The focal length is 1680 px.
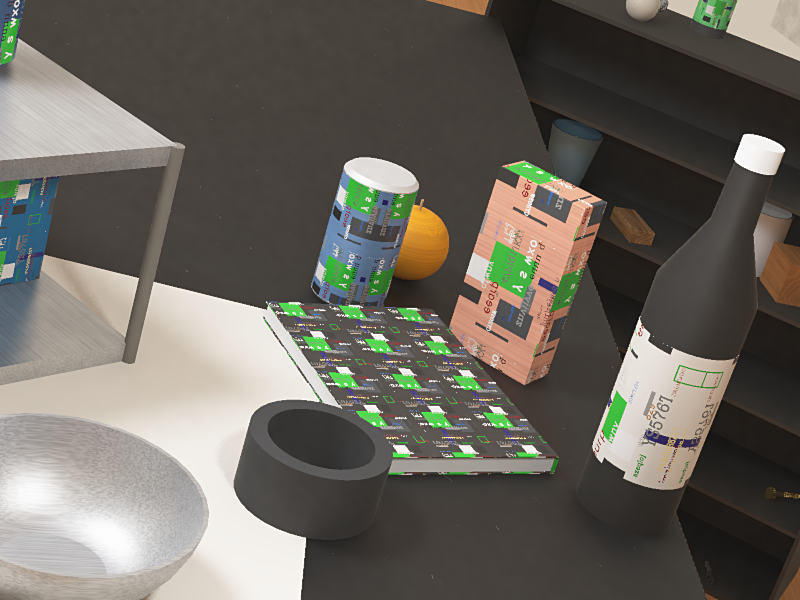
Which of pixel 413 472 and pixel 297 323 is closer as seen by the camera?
pixel 413 472

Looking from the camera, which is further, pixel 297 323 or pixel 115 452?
pixel 297 323

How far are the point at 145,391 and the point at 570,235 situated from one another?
0.368 m

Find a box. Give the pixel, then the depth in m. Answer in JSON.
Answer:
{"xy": [525, 270], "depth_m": 1.391}

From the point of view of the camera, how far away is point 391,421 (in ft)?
4.134

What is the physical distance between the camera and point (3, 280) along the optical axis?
4.210 feet

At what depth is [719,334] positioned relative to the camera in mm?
1175

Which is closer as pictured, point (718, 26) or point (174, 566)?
point (174, 566)

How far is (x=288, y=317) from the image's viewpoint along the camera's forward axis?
1.371 meters

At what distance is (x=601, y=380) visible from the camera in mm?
1465

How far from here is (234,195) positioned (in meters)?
1.614

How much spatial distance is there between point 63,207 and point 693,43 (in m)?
1.226

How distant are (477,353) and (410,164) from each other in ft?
1.446

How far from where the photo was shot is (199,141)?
1717 millimetres

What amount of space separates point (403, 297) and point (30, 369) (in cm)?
41.2

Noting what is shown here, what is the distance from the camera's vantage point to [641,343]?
120.4cm

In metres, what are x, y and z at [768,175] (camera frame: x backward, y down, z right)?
(-1.152, -0.085, 0.253)

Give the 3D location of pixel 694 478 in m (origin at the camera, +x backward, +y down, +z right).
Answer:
(-2.568, 0.273, 0.450)
